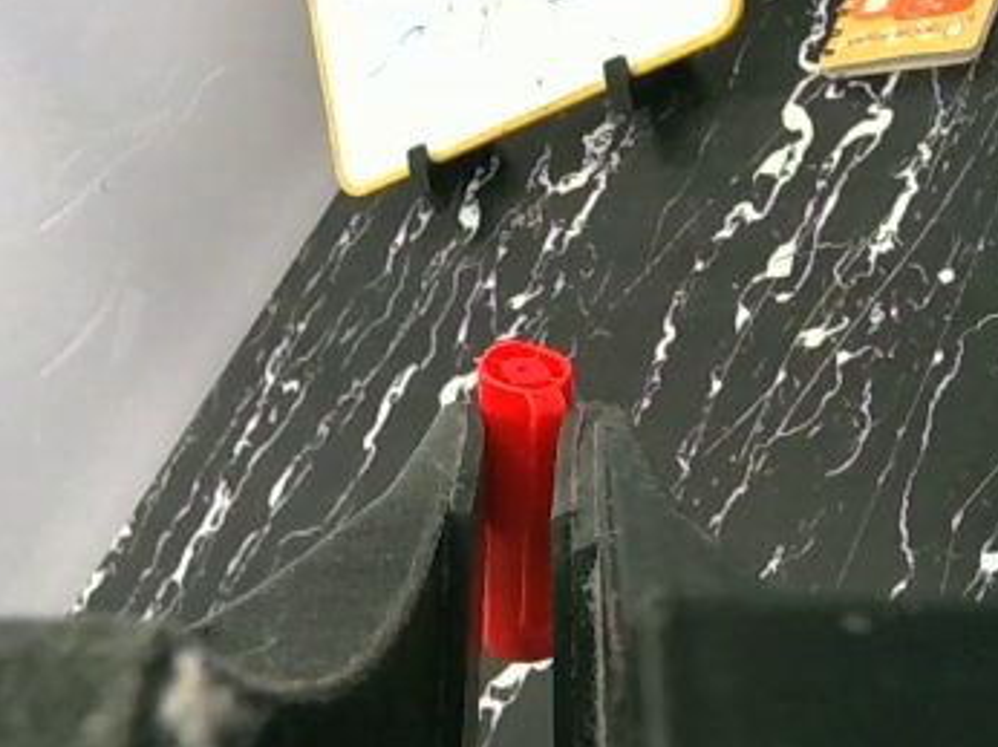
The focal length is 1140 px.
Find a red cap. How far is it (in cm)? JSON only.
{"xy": [526, 382], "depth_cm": 14.1}
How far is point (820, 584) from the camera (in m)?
0.38
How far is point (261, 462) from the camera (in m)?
0.66
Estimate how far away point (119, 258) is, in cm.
73.9
